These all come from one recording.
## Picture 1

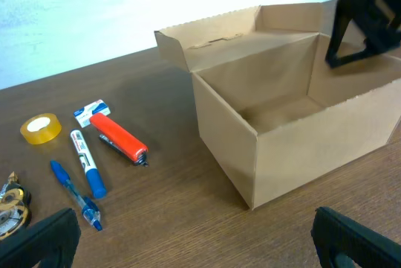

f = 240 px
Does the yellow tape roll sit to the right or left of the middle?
left

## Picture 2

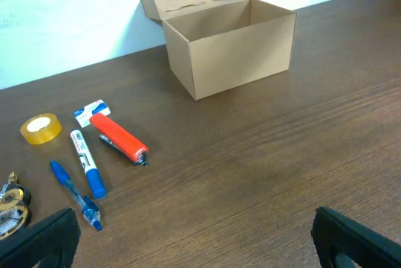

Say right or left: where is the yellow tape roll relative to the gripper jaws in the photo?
left

